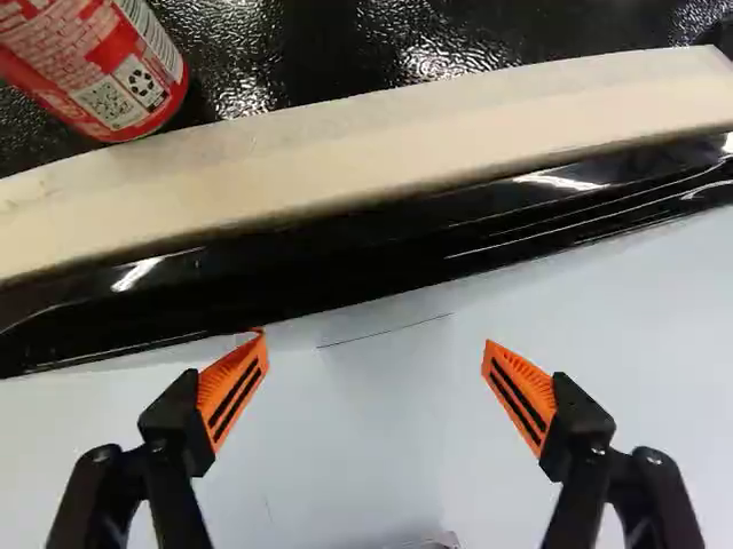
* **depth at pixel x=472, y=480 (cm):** 80.9
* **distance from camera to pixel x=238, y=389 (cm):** 14.3
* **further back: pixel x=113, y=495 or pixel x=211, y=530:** pixel x=211, y=530
